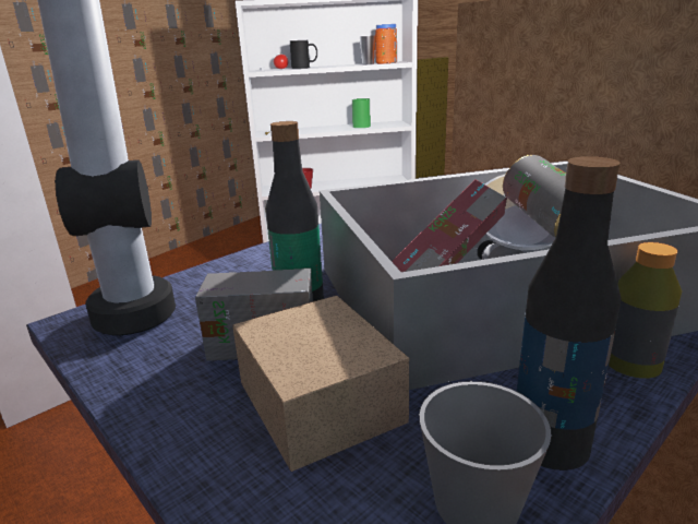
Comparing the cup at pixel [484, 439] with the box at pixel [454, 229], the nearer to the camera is the cup.
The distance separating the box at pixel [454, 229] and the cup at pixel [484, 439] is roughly 28.7 centimeters.
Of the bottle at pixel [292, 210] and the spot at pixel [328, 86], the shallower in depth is the bottle at pixel [292, 210].
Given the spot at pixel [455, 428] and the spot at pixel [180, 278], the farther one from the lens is the spot at pixel [180, 278].
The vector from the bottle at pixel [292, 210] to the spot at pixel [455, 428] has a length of 28.6 centimeters.
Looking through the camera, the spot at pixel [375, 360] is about 41.6 centimeters away.
